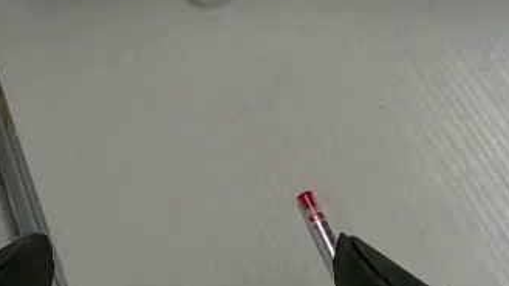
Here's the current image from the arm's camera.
1. Is the red pen at pixel [319, 228] at a distance of less than 260 millimetres from the tips of the gripper fingers? Return a boolean.
true
